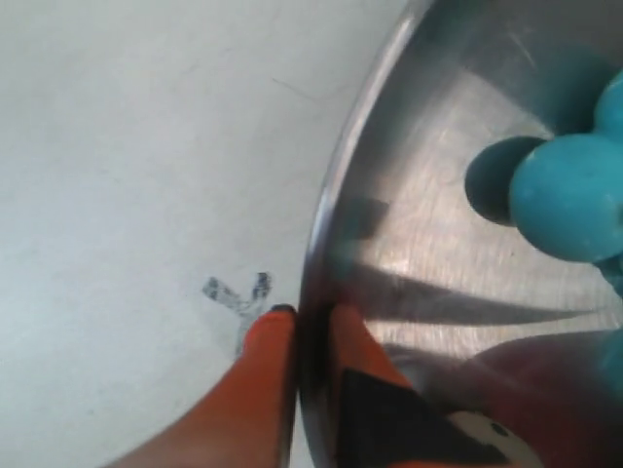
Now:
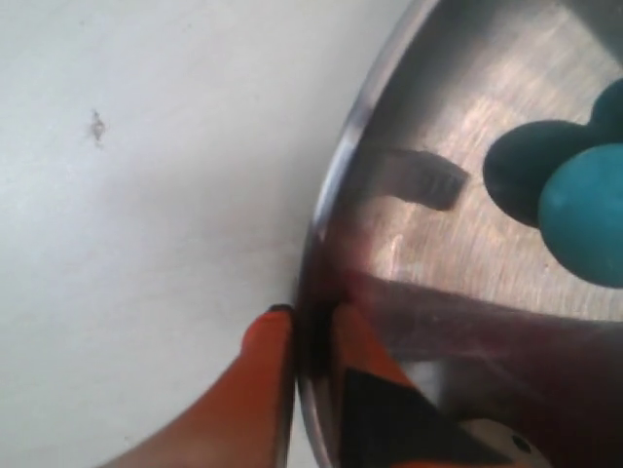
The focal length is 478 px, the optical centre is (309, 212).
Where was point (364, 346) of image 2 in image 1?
on the gripper
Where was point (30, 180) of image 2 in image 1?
out of view
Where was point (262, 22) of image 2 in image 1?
out of view
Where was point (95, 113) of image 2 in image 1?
out of view
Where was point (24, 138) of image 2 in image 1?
out of view
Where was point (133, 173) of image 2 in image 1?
out of view
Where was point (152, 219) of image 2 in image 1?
out of view
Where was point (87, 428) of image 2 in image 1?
out of view
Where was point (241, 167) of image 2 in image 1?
out of view
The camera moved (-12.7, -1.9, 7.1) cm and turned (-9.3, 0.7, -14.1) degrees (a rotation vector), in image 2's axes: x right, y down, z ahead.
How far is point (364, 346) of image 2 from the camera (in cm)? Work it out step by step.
Match in image 1: it moves with the camera, so can't triangulate
Depth by eye ≈ 9.4 cm
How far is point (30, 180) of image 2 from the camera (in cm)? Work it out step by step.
Match in image 1: out of view, so can't triangulate
Depth by eye ≈ 11.6 cm
